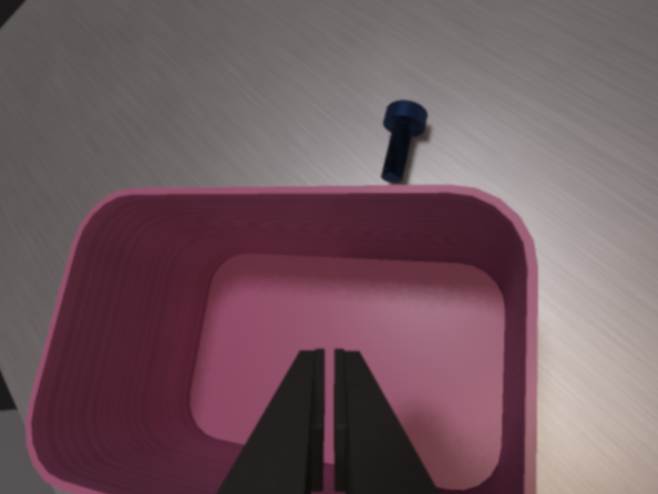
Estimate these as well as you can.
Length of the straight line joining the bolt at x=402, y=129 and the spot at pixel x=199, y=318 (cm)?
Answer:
12.7 cm.
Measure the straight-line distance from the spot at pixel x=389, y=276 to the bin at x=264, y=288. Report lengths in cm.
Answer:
5.9 cm.
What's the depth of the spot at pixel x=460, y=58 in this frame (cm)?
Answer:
19.9 cm.
